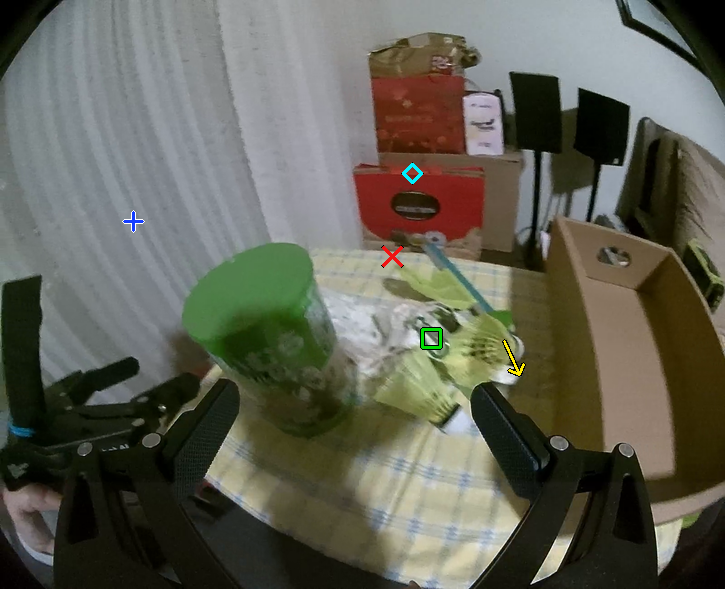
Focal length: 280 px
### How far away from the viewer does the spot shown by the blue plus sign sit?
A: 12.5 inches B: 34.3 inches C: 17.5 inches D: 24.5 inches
A

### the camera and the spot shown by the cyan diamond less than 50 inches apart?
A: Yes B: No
A

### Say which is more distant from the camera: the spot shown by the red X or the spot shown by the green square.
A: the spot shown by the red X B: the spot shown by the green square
A

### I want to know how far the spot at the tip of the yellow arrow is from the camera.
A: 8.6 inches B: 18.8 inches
A

